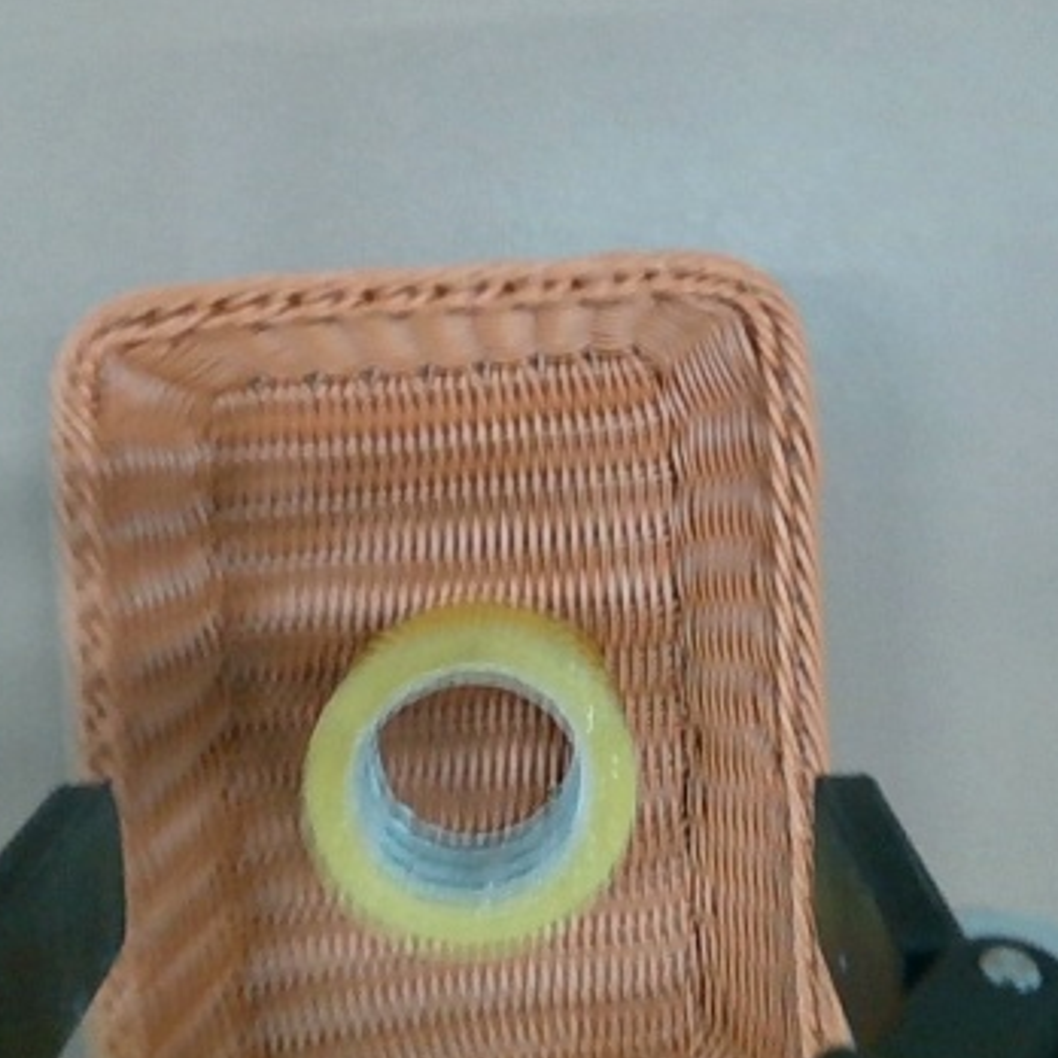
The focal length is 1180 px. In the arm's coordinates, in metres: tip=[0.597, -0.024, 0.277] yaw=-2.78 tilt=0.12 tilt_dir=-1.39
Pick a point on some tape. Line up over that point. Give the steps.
Tape: pixel (475, 913)
Going straight down, the gripper lands at: (494, 530)
Gap right in the picture ≈ -0.007 m
Gap up in the picture ≈ -0.127 m
Picture right, in the arm's axes = (cos(yaw), sin(yaw)) = (cos(-2.78), sin(-2.78)) = (-0.935, -0.354)
Picture up, in the arm's axes = (-sin(yaw), cos(yaw)) = (0.354, -0.935)
Move = gap right * picture right + gap up * picture up = -0.007 * (-0.935, -0.354) + (-0.127) * (0.354, -0.935) = (-0.038, 0.121) m
New position = tip + move = (0.597, -0.024) + (-0.038, 0.121) = (0.559, 0.097) m
Distance to move = sqrt((-0.038)^2 + 0.121^2) = 0.127 m
Already lined up (within 0.02 m)? 0.127 >= 0.02, so no
